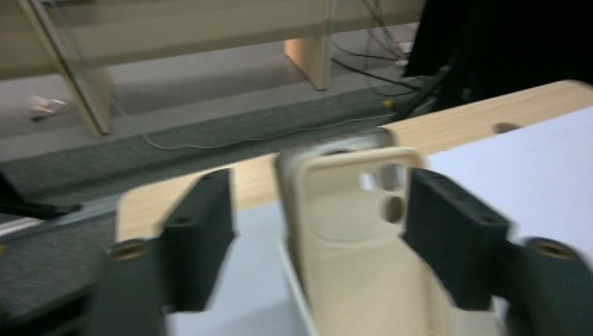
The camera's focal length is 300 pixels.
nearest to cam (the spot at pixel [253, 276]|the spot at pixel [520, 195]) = The spot at pixel [253, 276].
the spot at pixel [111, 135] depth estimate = 1.52 meters.
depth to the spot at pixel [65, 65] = 1.26 meters.
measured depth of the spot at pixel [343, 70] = 2.00 meters.
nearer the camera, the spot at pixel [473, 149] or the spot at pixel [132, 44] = The spot at pixel [473, 149].
